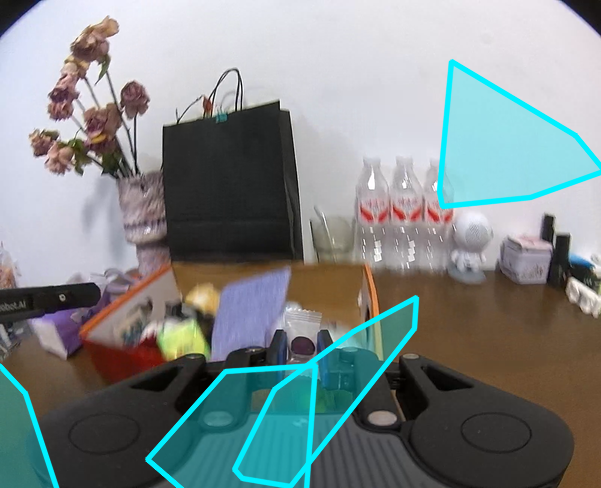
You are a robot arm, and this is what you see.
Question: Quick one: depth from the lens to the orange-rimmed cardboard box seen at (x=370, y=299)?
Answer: It's roughly 12.0 inches from the lens.

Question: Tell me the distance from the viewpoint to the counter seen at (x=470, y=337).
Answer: About 12.5 inches.

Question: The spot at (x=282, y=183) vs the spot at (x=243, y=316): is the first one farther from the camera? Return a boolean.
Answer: True

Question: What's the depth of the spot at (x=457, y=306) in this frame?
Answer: The spot at (x=457, y=306) sits about 15.7 inches away.

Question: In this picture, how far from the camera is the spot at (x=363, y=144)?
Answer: Maybe 19.4 inches.

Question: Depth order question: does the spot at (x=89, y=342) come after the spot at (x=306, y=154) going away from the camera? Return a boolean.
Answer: False

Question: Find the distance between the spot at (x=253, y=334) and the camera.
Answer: 10.1 inches from the camera.

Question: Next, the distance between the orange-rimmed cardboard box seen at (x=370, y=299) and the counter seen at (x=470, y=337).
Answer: About 6.3 inches apart.

